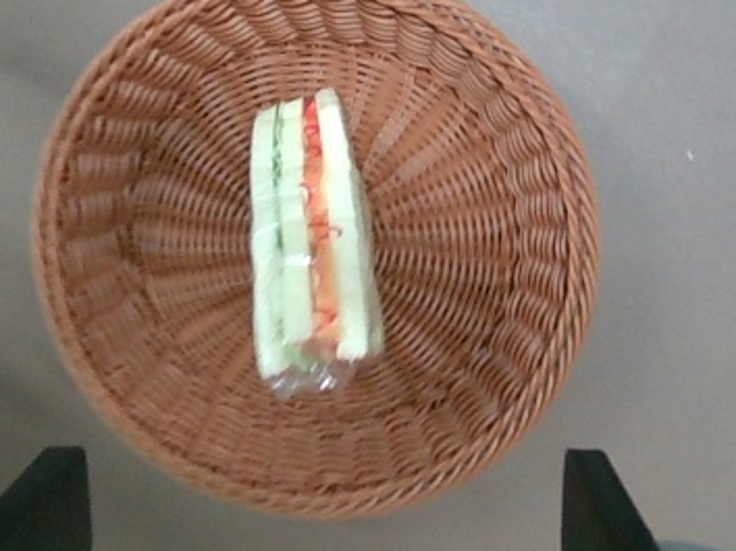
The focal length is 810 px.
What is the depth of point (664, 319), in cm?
46.7
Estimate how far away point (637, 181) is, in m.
0.454
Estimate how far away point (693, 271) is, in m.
0.462
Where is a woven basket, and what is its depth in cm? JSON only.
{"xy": [138, 317], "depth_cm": 46.2}
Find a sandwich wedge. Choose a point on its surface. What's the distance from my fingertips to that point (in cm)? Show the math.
Where the fingertips would meet: pixel (332, 460), depth ≈ 16.3 cm
Sandwich wedge: pixel (308, 242), depth ≈ 37.2 cm
Forward = object depth - fingertip depth = 37.2 - 16.3 = 20.9 cm
Right of the fingertips ≈ -2.6 cm
Down from the fingertips ≈ -3.4 cm
Distance = √(forward² + right² + down²) = √(20.9² + (-2.6)² + (-3.4)²) = 21.3 cm
